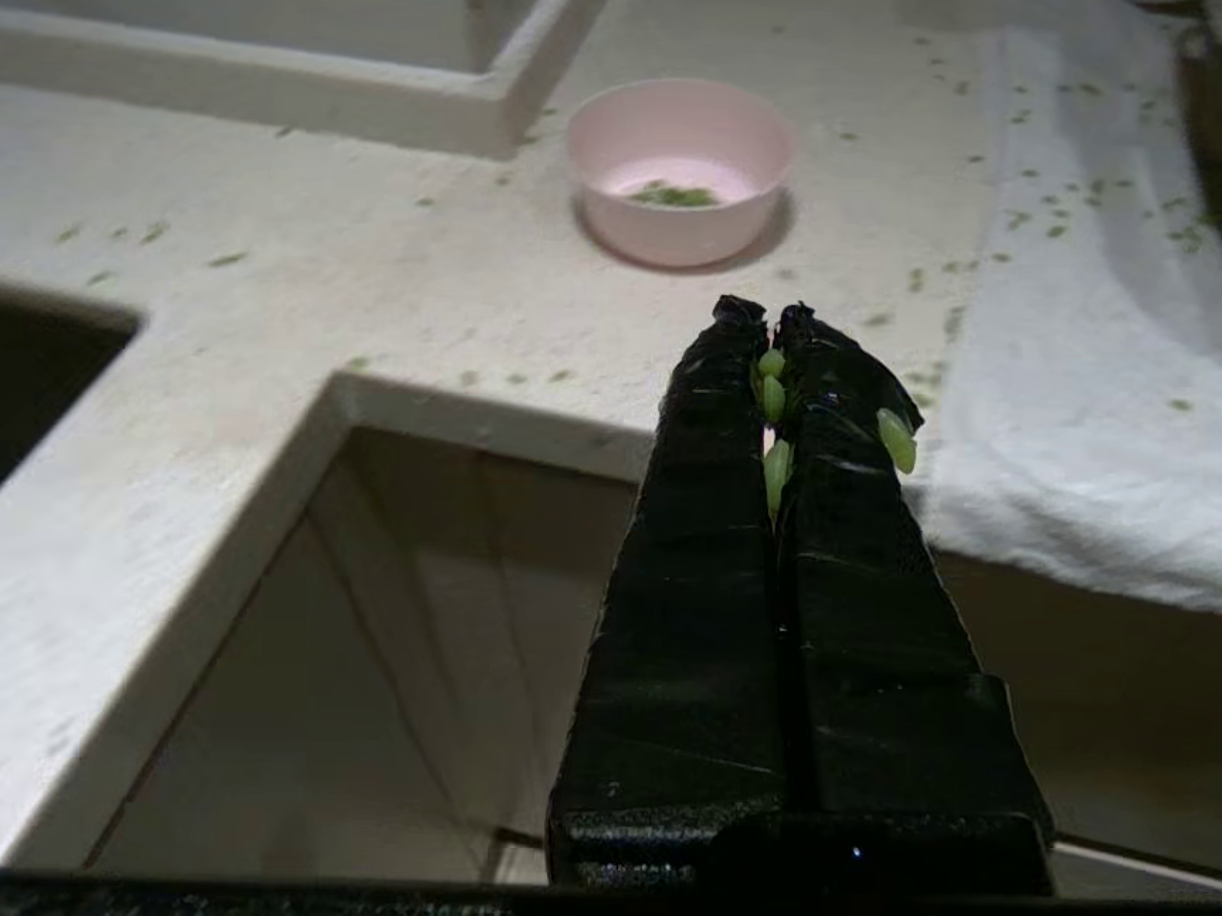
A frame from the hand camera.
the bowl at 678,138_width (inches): 4.4
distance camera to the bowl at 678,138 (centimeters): 51.2
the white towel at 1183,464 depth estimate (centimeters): 38.5
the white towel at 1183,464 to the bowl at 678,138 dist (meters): 0.303
